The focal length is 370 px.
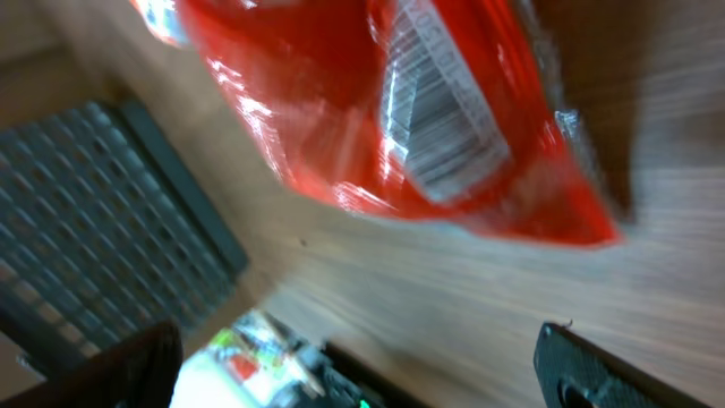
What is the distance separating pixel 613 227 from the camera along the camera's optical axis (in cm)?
11.2

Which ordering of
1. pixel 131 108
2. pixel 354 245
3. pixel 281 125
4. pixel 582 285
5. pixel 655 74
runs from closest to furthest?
pixel 655 74 → pixel 281 125 → pixel 582 285 → pixel 354 245 → pixel 131 108

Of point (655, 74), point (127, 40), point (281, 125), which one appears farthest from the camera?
point (127, 40)

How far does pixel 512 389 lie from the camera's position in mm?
226

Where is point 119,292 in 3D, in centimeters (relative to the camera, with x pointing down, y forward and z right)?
(11.9, 48.4, -31.8)

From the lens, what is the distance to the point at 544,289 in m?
0.153

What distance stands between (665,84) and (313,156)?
8.9 cm

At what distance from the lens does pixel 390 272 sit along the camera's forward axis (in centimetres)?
25.1

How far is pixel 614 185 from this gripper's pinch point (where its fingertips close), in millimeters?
85

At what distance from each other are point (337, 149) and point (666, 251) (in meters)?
0.100

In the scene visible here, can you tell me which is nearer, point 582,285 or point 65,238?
point 582,285

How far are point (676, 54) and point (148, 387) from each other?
0.137 m

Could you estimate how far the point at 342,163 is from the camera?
0.338ft

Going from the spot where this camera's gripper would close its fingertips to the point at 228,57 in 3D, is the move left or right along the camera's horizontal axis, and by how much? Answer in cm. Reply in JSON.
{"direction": "left", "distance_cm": 4.1}

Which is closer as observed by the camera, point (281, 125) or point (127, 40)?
point (281, 125)

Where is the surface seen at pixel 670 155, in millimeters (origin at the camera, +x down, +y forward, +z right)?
(-12, 91, 78)

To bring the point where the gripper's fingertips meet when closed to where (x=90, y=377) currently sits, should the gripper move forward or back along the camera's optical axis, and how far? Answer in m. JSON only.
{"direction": "back", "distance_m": 0.031}

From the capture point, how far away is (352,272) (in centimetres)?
30.3

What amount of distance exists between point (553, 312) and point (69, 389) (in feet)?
0.539

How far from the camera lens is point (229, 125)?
300 millimetres

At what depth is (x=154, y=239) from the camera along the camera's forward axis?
1.669ft

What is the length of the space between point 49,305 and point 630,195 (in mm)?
572

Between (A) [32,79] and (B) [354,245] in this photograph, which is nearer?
(B) [354,245]

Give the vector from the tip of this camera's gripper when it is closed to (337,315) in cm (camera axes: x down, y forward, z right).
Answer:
(9.5, 33.1, -2.5)

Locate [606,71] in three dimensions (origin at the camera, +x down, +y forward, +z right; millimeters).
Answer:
(-32, 90, 61)

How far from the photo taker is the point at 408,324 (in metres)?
0.285

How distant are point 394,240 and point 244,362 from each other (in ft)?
7.771
